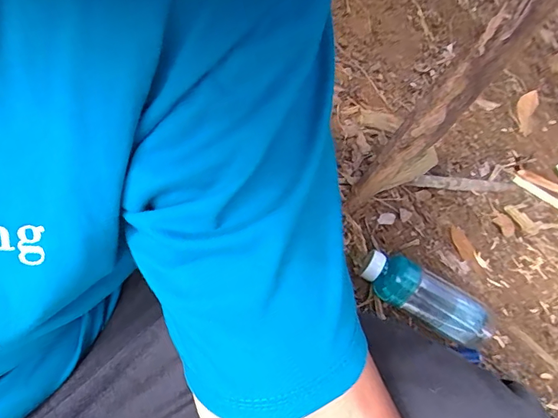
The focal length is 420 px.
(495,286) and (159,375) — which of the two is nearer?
(159,375)

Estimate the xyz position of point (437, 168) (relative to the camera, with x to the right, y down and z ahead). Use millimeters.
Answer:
(328, -87, 917)

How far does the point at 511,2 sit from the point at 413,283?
1.263 ft

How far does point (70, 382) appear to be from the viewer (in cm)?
27.1

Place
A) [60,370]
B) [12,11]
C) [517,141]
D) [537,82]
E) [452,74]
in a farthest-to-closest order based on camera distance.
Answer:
[537,82]
[517,141]
[452,74]
[60,370]
[12,11]

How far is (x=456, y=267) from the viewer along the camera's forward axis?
789mm

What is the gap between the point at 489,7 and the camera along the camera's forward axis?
138.1cm

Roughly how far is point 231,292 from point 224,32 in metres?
0.102

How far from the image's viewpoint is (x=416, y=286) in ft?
2.151

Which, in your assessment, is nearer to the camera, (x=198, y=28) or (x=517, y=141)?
(x=198, y=28)

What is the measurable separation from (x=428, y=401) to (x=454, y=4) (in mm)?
1297

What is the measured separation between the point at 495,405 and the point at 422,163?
22.02 inches

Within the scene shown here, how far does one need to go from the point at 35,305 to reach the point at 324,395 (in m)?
0.142

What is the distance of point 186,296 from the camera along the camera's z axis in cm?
18.0

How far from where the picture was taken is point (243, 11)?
14.3 cm

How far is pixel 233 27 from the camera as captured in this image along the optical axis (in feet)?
0.474

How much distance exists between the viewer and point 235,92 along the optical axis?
0.498 feet

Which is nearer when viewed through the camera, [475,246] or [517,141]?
[475,246]

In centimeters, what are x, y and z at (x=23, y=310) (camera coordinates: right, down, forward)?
(-12.0, 4.8, 18.3)

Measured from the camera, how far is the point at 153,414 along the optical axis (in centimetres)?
27.0

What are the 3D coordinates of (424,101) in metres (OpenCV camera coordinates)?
(0.191, -0.144, 0.577)

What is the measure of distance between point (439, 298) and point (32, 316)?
0.602 meters

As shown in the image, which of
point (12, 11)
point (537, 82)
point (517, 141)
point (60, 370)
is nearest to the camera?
point (12, 11)
